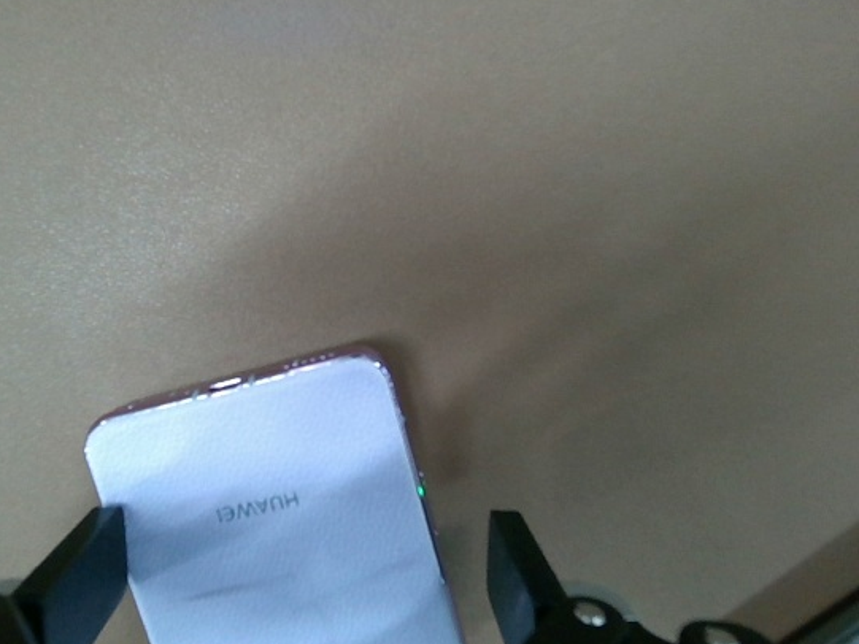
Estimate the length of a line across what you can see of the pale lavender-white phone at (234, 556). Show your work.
Actual size ≈ 7.3 cm
Edge pixels: (131, 583), (424, 507)
Size in pixels = √((424 - 131)² + (583 - 507)²) = 303 px
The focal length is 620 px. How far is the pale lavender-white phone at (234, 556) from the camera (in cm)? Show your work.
Depth = focal length · actual size / size in pixels = 620 · 7.3 / 303 = 14.9 cm
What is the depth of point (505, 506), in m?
0.160
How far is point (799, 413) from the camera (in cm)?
15.8
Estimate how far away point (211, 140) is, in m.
0.150
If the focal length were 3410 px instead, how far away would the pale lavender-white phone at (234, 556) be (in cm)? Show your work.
Depth = focal length · actual size / size in pixels = 3410 · 7.3 / 303 = 82.2 cm
